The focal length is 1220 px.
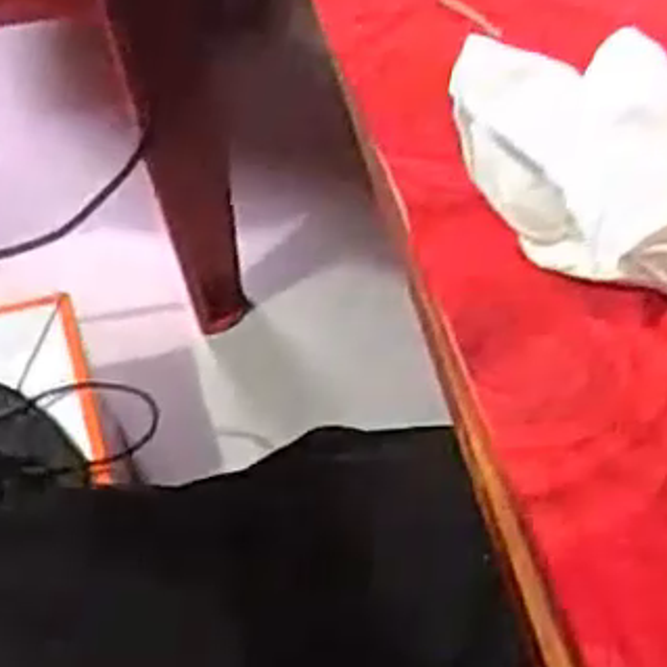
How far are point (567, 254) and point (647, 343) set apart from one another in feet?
0.11

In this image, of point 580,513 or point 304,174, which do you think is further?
point 304,174

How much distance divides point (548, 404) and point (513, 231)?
50mm

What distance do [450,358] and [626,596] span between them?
3.14 inches

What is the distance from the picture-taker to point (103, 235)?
901mm

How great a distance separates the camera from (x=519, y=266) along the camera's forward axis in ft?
1.11

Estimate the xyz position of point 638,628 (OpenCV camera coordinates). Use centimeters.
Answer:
(7.5, 7.2, 29.2)

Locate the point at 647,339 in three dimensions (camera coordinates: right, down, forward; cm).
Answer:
(8.6, 0.2, 33.1)

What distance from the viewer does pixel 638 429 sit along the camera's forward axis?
31.9 cm

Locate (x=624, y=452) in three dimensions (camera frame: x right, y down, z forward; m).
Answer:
(0.076, 0.031, 0.315)

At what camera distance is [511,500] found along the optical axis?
31.1 centimetres

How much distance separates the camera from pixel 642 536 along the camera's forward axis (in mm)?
303

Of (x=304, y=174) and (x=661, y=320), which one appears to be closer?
(x=661, y=320)

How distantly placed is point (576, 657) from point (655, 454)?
0.193 ft

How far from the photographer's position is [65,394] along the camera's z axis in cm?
72.0

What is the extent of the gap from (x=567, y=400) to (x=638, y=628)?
6.4cm

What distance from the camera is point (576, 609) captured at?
295mm

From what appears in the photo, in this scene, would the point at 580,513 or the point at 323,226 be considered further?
the point at 323,226

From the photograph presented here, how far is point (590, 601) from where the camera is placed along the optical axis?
295mm

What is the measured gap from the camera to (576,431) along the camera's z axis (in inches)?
12.51

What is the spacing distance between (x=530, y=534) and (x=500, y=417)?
0.111 feet
